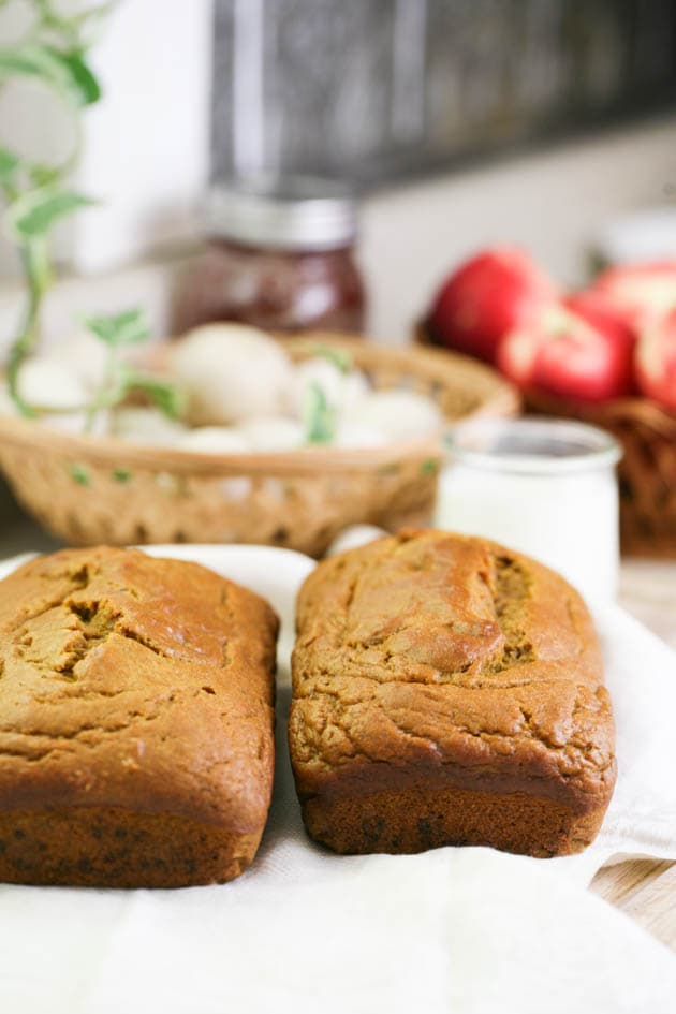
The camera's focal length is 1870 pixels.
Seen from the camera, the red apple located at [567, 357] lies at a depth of 80.5 centimetres.
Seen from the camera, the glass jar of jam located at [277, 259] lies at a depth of 85.9 centimetres.
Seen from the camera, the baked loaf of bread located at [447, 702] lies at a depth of 55.6 centimetres.
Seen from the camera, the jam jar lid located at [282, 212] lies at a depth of 84.7 centimetres.
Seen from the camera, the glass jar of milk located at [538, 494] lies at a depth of 69.4 centimetres.
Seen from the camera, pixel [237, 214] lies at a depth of 85.4 centimetres.
